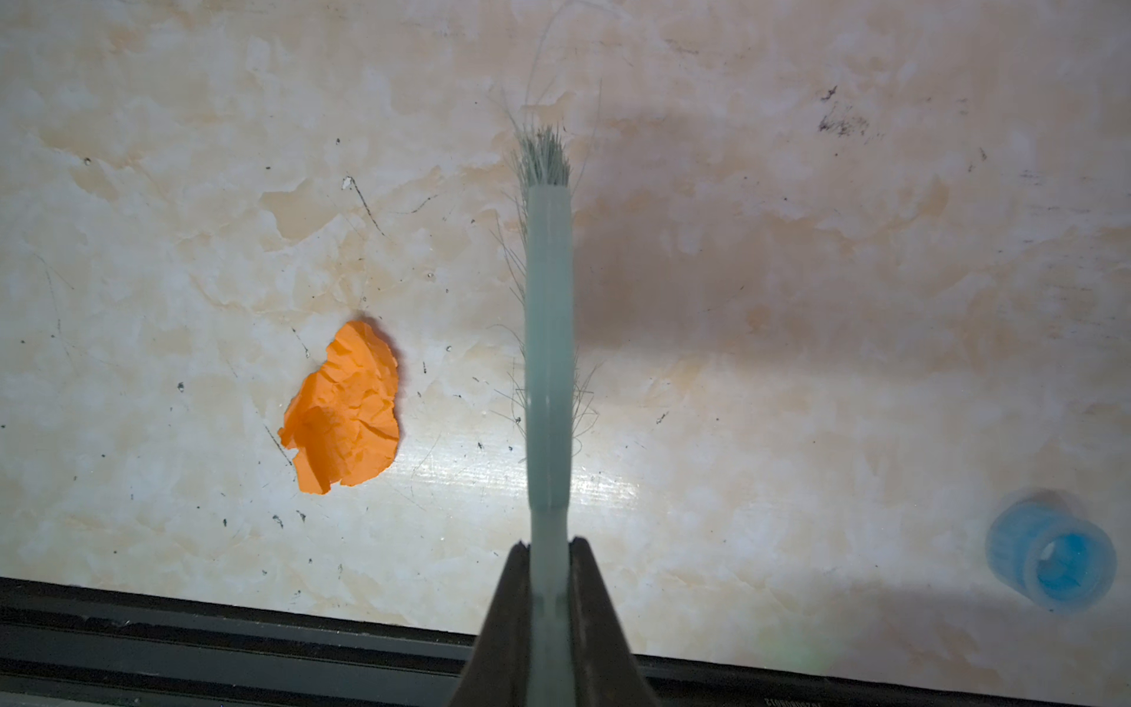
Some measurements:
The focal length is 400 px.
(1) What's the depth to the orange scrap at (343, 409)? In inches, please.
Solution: The camera is 8.7 inches from the orange scrap at (343, 409).
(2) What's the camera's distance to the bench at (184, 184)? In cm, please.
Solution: That's 21.8 centimeters.
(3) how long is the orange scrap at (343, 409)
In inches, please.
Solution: Roughly 3.1 inches at its longest.
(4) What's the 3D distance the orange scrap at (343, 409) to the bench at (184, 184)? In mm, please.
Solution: 145 millimeters or so.
